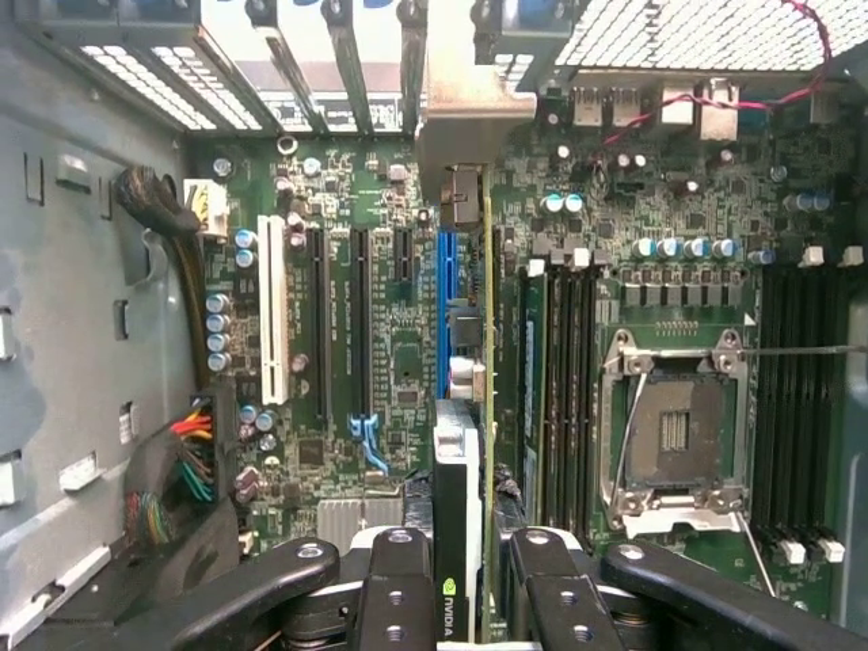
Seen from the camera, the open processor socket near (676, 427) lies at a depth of 10.6 inches.
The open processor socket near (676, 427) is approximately 3.0 inches in width.
